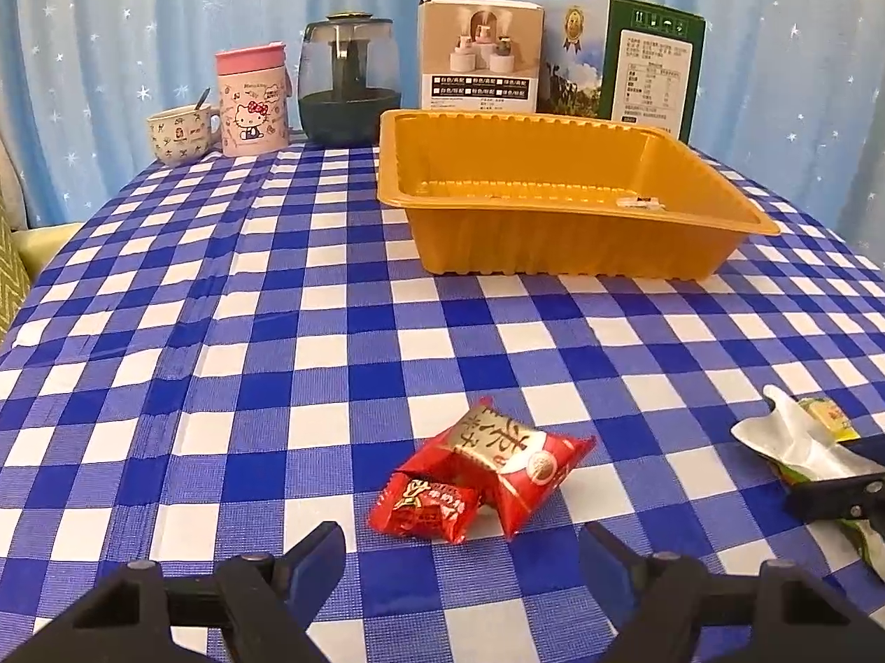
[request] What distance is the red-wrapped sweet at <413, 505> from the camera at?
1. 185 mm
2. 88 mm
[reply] 1
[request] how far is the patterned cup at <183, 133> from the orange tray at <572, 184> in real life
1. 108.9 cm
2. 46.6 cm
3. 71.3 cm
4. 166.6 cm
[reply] 2
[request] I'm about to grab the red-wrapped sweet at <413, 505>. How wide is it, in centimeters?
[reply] 2.0 cm
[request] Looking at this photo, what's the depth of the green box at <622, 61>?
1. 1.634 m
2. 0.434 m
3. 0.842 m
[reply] 2
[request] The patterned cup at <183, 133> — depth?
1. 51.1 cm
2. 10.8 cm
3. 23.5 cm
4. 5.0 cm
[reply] 1
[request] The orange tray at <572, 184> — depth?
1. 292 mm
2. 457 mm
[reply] 2
